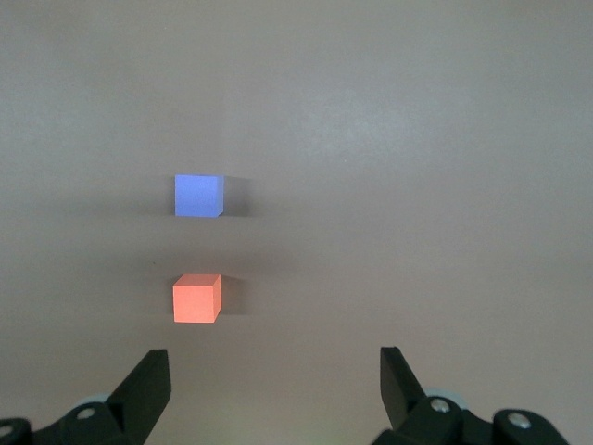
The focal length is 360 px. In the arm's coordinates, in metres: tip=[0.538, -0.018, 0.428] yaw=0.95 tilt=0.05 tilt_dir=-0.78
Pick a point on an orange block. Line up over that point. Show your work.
Orange block: at (196, 292)
Going straight down, the gripper lands at: (291, 217)
Gap right in the picture ≈ -0.144 m
Gap up in the picture ≈ -0.106 m
Picture right, in the arm's axes = (cos(yaw), sin(yaw)) = (cos(0.95), sin(0.95)) = (0.582, 0.813)
Picture up, in the arm's axes = (-sin(yaw), cos(yaw)) = (-0.813, 0.582)
Move = gap right × picture right + gap up × picture up = -0.144 × (0.582, 0.813) + (-0.106) × (-0.813, 0.582) = (0.002, -0.179) m
Target = tip + move = (0.538, -0.018) + (0.002, -0.179) = (0.540, -0.197) m
Length of the move = √(0.002² + (-0.179)²) = 0.179 m
Lined up to begin with (within 0.02 m)? 0.179 ≥ 0.02, so no
